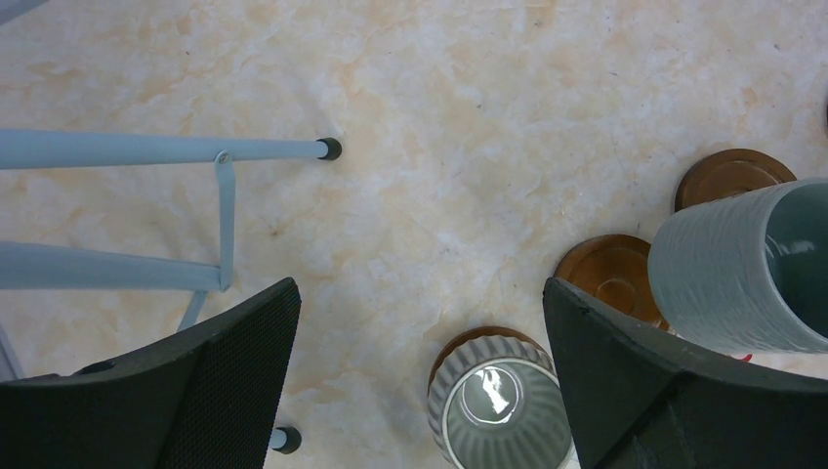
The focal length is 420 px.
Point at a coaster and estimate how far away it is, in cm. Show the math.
Location: (734, 171)
Endpoints: (678, 186), (777, 160)
Size in pixels = sqrt((777 - 678)^2 + (186 - 160)^2) = 102 px
Actual size: about 8.9 cm
Depth = focal length * actual size / size in pixels = 420 * 8.9 / 102 = 36.6 cm
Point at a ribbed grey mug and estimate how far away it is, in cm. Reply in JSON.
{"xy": [737, 264], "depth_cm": 22.0}
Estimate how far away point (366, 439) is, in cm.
34.6
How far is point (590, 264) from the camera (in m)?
0.35
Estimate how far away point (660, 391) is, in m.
0.08
